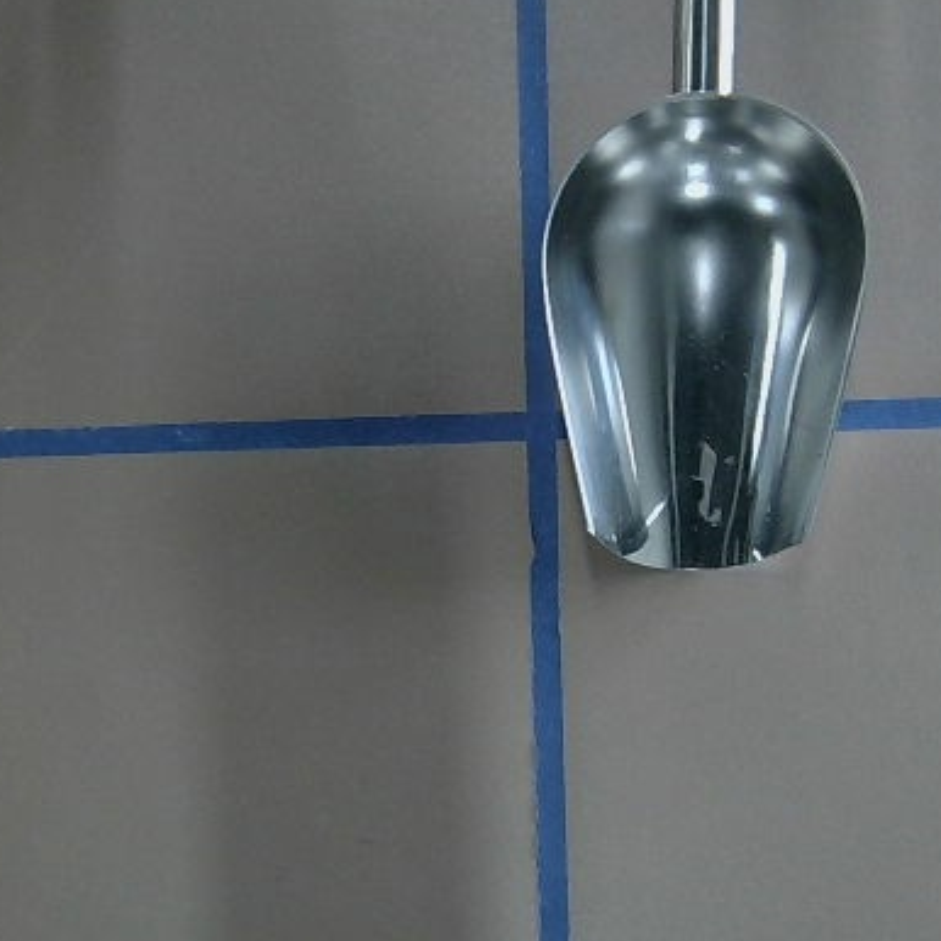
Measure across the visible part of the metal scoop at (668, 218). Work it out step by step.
Physical span ≈ 9.3 cm
Edges: (549, 218), (861, 218)
Span in pixels = 861 − 549 = 312 px
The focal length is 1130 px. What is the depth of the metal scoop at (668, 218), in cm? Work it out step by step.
Depth = focal length × physical span / span in pixels = 1130 × 9.3 / 312 = 33.7 cm
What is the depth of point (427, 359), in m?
0.39
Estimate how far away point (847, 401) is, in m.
0.37
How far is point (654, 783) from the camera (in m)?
0.37
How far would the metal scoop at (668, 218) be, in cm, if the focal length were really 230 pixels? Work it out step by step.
Depth = focal length × physical span / span in pixels = 230 × 9.3 / 312 = 6.9 cm
